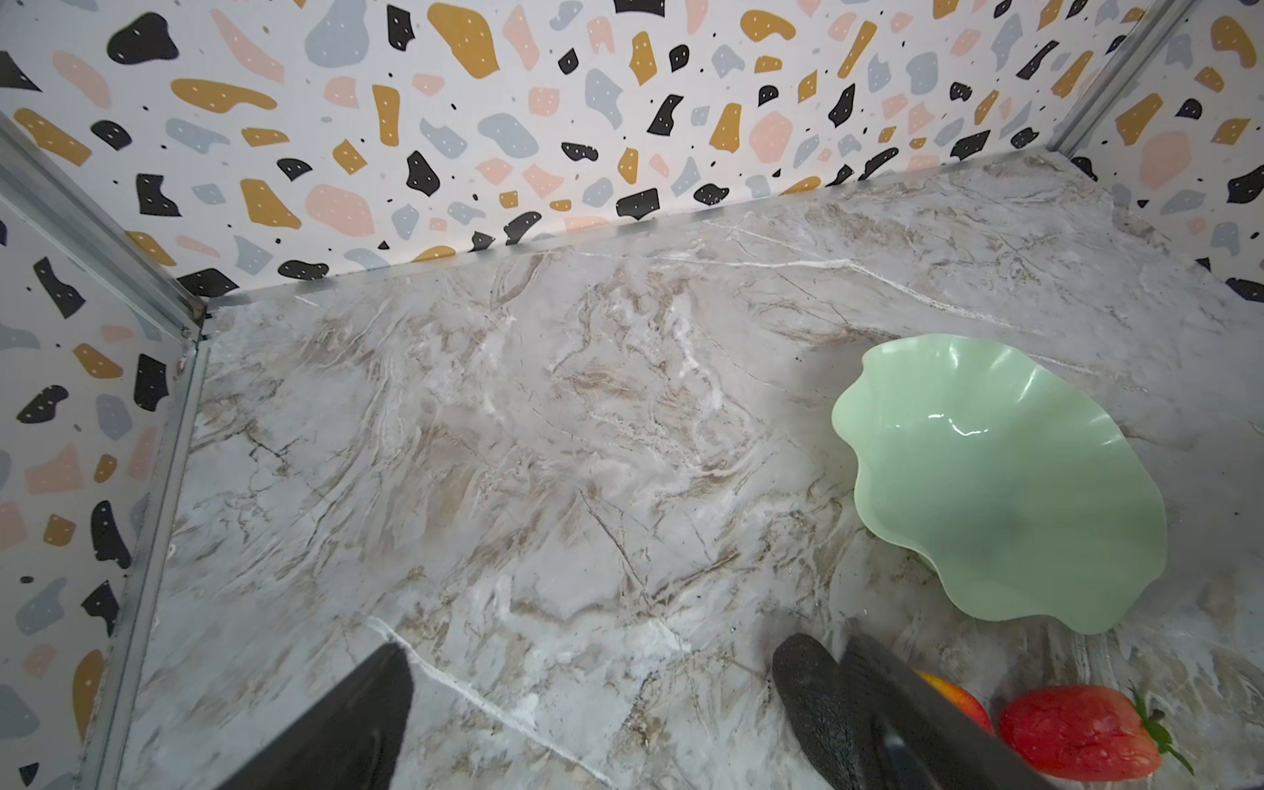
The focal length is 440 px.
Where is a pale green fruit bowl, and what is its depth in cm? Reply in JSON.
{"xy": [1002, 481], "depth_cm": 37.6}
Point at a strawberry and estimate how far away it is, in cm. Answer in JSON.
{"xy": [1086, 736], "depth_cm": 26.3}
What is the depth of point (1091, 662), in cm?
31.8
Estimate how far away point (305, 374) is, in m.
0.430
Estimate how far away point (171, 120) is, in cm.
36.6
